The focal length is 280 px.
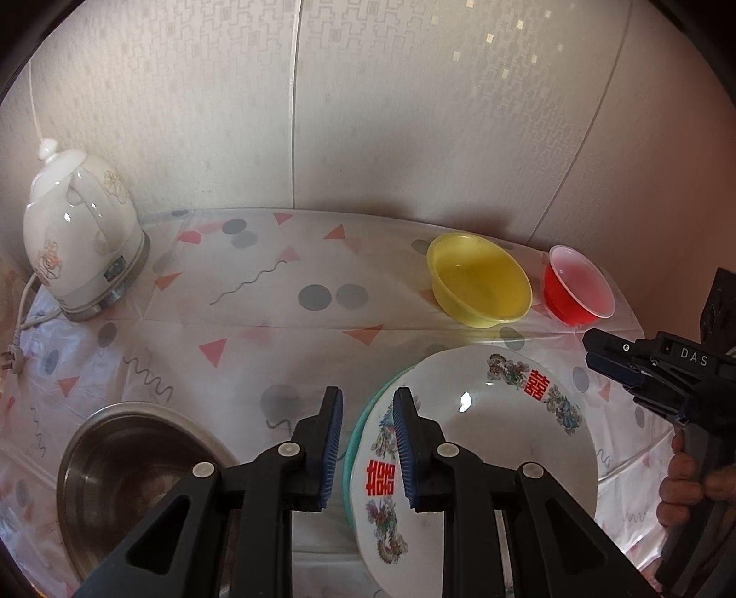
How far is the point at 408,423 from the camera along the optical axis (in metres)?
0.091

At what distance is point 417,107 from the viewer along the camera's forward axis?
0.798 feet

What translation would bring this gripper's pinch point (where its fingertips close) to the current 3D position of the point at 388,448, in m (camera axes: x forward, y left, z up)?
(0.021, -0.013, -0.038)

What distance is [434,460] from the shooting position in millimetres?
73

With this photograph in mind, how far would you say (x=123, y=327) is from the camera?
0.674 feet

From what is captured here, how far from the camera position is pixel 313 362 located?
22.4 centimetres

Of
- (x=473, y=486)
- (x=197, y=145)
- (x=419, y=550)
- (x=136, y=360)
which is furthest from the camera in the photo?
(x=197, y=145)

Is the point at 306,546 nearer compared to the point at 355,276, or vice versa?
the point at 306,546

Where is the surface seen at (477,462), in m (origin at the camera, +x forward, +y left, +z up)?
(0.070, -0.032, -0.041)

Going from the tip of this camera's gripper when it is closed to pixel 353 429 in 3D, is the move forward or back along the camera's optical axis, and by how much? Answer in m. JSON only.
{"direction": "forward", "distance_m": 0.063}

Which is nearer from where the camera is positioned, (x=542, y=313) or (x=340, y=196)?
(x=542, y=313)

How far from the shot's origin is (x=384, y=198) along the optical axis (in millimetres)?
347

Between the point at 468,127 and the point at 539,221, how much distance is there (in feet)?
0.727

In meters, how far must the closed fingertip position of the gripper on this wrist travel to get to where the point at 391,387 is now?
0.040

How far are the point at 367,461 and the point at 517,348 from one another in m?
0.199

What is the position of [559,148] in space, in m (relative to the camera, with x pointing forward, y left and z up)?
(0.273, -0.273, 0.244)

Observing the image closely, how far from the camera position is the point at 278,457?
0.245 feet

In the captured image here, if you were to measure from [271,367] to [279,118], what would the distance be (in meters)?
0.258

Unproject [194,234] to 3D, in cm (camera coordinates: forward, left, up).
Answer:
(28.6, 20.8, 10.6)

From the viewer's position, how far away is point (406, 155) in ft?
0.970

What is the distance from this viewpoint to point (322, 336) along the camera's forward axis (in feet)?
0.782

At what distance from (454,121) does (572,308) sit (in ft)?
0.841

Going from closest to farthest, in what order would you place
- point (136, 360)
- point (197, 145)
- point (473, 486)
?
point (473, 486), point (136, 360), point (197, 145)

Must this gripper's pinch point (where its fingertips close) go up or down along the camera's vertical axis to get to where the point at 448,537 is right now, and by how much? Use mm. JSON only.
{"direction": "down", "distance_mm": 17}

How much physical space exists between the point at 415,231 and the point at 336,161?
13.1 cm

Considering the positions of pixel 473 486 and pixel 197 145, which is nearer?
pixel 473 486

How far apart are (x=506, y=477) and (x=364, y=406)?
151mm
